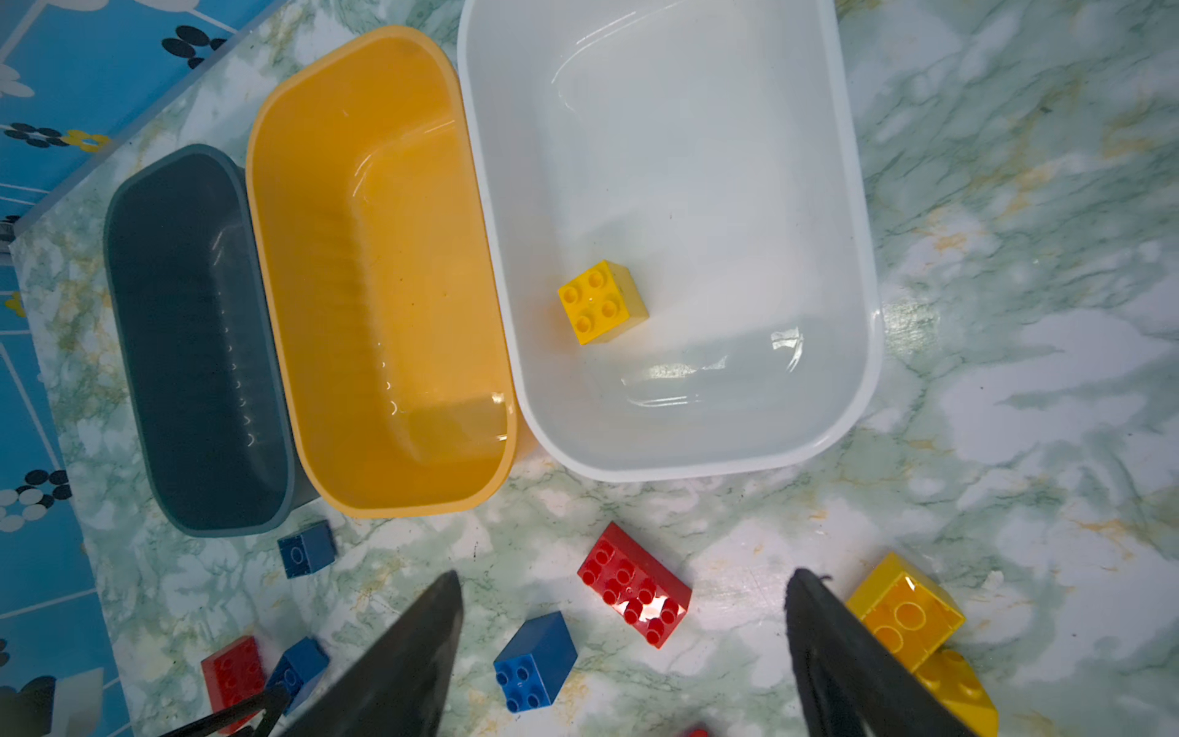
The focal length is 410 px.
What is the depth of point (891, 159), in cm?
20.5
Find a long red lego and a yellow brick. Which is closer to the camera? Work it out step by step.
Long red lego: pixel (632, 581), depth ≈ 24.7 cm
Yellow brick: pixel (599, 298), depth ≈ 21.4 cm
Depths: 21.4 < 24.7
Answer: yellow brick
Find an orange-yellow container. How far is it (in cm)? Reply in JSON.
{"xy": [411, 433], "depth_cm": 30.9}
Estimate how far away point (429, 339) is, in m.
0.30
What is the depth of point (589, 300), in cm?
21.6
